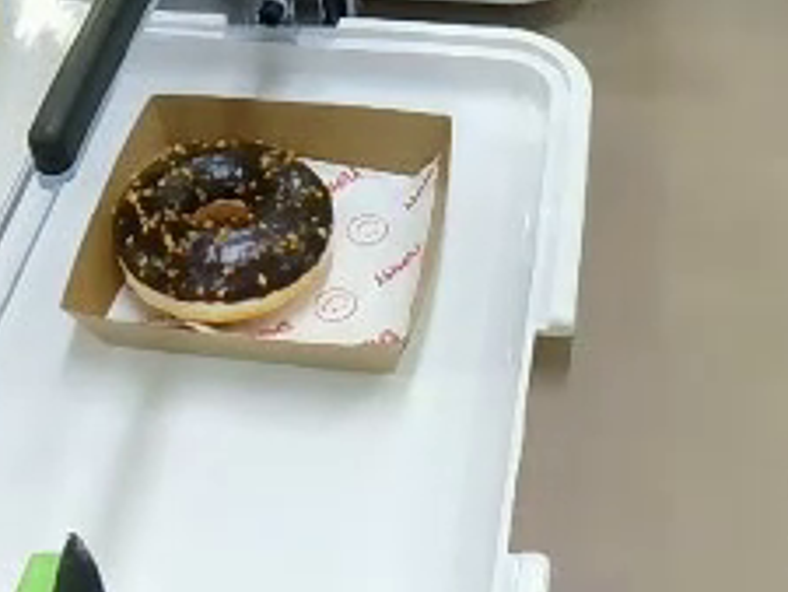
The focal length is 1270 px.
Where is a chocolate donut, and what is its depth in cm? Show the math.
Position in the image: (225, 218)
Endpoints: (113, 232), (330, 232)
Apparent size = 330 − 113 = 217 px
Real size ≈ 9.5 cm
Distance = focal length × real size ÷ apparent size = 1270 × 9.5 ÷ 217 = 55.6 cm
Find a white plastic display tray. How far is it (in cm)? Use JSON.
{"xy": [295, 527], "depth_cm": 45.3}
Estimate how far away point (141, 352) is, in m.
0.513
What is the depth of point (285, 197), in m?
0.550
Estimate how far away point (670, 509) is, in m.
0.479
